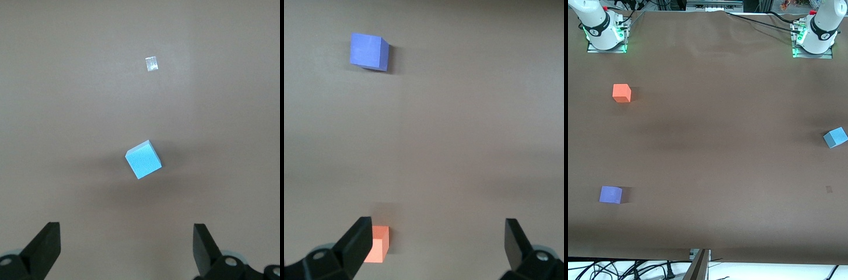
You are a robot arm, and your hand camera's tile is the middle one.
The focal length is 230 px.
What advance is still needed to bring the fingertips level with the purple block located at (x=369, y=51)? -> The purple block located at (x=369, y=51): 0.318 m.
Sideways adjustment for the purple block located at (x=369, y=51)? -> 0.161 m to the left, roughly.
Relative to my gripper, is the orange block located at (x=378, y=244) on the left or the right? -> Looks like left.
Is it an upward or downward move in the gripper's image to point at the purple block located at (x=369, y=51)? -> Up, in the camera frame.
Along the approach direction, how far is the orange block located at (x=378, y=244) past the fingertips? -> Looks like 0.347 m.
